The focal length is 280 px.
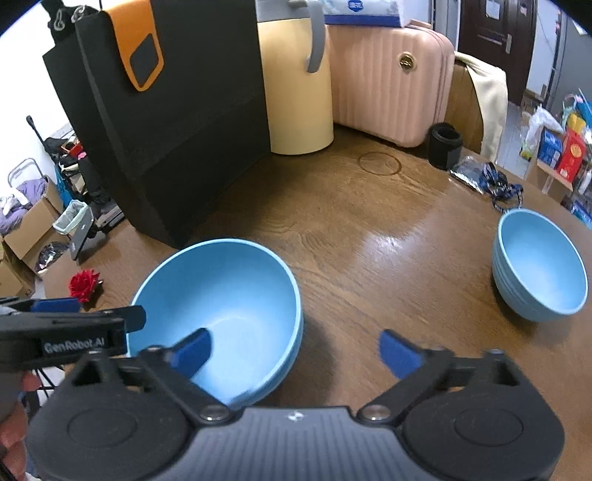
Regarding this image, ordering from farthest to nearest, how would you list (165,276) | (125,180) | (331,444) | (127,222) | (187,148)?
(127,222) → (187,148) → (125,180) → (165,276) → (331,444)

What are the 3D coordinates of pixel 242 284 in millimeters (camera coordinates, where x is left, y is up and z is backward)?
(51, -15, -260)

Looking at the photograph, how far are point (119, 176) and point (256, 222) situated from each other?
0.199 meters

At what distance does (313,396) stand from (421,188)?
1.142ft

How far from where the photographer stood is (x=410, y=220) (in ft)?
1.176

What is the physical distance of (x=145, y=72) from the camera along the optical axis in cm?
19.5

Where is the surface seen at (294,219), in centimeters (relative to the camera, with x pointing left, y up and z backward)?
(0.3, 6.8, -37.8)

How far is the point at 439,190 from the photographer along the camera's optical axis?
15.45 inches

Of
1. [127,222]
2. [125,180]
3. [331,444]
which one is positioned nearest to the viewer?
[331,444]

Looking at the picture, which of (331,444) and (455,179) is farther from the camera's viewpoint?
(455,179)

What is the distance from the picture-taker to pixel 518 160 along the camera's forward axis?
67.45 inches

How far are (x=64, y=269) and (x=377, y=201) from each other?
1.830 ft

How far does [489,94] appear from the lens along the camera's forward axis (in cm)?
42.4

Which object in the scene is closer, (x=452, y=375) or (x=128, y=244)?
(x=452, y=375)

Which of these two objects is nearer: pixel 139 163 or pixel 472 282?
pixel 139 163

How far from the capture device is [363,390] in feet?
0.788

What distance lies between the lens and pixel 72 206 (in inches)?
50.07

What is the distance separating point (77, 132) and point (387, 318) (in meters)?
0.438

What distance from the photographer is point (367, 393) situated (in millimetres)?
238

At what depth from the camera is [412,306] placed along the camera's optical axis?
0.285m

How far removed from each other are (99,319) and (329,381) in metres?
0.206

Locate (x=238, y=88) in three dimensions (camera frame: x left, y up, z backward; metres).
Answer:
(0.083, 0.256, -0.326)

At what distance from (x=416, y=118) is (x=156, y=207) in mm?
426
